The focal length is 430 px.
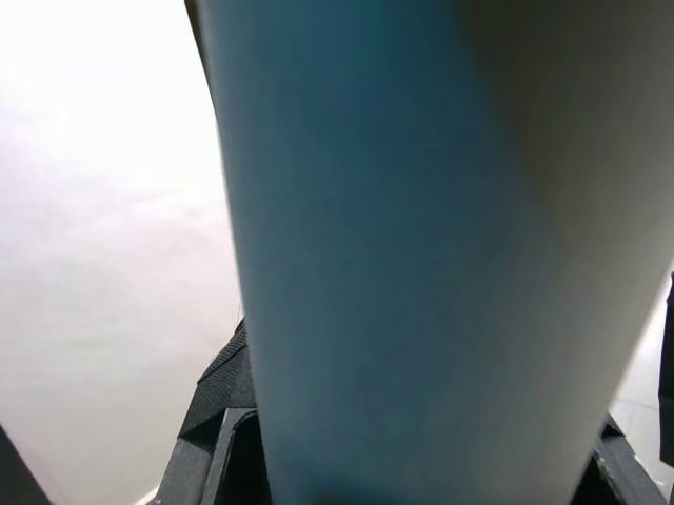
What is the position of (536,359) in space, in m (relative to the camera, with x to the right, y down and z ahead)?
(0.022, 0.012, 0.047)

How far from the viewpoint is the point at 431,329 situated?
0.044m

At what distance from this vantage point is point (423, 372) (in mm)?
47

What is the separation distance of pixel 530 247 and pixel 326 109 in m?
0.022

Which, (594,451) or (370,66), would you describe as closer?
(370,66)

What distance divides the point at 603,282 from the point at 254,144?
39 millimetres

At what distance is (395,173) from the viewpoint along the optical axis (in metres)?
0.037

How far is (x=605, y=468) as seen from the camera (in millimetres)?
64

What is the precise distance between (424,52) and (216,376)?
6.3 centimetres

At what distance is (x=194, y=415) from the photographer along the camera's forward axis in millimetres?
68

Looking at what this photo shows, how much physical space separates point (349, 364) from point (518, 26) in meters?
0.037

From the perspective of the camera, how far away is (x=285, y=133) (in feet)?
0.129

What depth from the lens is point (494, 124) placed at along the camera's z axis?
35 mm

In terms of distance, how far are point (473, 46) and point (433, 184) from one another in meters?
0.011

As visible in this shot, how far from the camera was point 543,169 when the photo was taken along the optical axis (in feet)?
0.123

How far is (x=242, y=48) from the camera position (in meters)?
0.039

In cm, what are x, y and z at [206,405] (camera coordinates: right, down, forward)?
(-2.2, 2.6, 6.9)

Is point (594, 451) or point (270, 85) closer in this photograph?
point (270, 85)

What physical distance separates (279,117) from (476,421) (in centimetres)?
4.1

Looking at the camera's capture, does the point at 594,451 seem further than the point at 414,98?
Yes

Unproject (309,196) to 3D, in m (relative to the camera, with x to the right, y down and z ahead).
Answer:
(-0.003, -0.005, 0.040)
